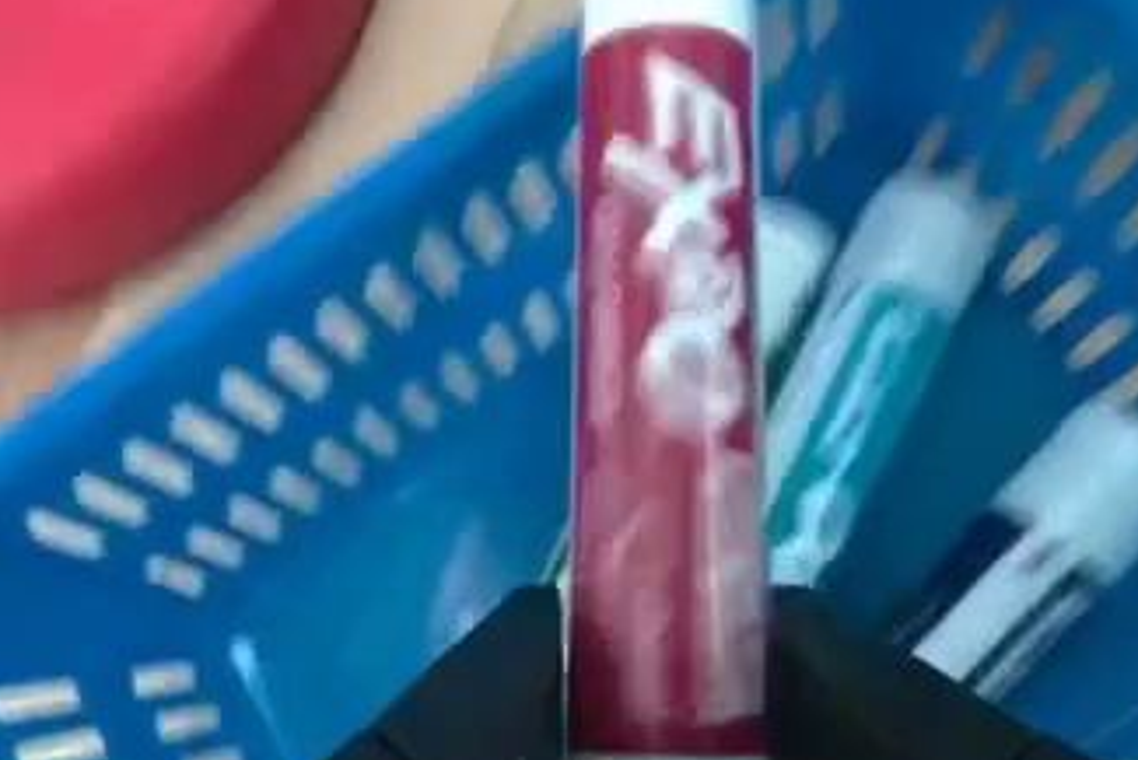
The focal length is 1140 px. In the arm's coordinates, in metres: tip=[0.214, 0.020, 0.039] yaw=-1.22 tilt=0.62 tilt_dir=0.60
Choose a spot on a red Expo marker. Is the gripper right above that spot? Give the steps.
Red Expo marker: at (660, 404)
Spot straight below the gripper: (669, 643)
Gap right in the image ≈ 0.001 m
Gap up in the image ≈ 0.019 m
Image right, in the arm's axes = (cos(yaw), sin(yaw)) = (cos(-1.22), sin(-1.22)) = (0.344, -0.939)
Image up, in the arm's axes = (-sin(yaw), cos(yaw)) = (0.939, 0.344)
Move = gap right × image right + gap up × image up = 0.001 × (0.344, -0.939) + 0.019 × (0.939, 0.344) = (0.018, 0.006) m
New position = tip + move = (0.214, 0.020) + (0.018, 0.006) = (0.232, 0.026) m
Distance to move = √(0.018² + 0.006²) = 0.019 m
Lined up (within 0.02 m)? 0.019 < 0.02, so yes
